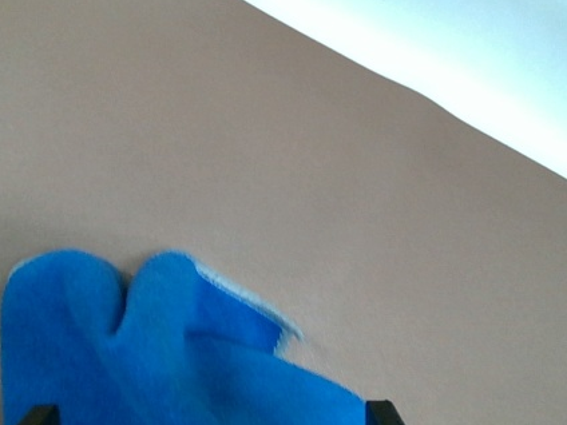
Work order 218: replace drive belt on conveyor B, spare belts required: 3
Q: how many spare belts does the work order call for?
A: It calls for 3 spare belts.
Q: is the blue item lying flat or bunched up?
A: bunched up
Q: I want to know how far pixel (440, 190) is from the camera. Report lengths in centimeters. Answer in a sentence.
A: Pixel (440, 190) is at a depth of 29.6 centimeters.
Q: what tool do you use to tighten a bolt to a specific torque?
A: a torque wrench
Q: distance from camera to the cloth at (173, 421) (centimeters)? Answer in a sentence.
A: The cloth at (173, 421) has a depth from the camera of 17.1 centimeters.
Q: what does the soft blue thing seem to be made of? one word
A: fabric
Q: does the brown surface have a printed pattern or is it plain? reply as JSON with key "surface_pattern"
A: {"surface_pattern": "plain"}
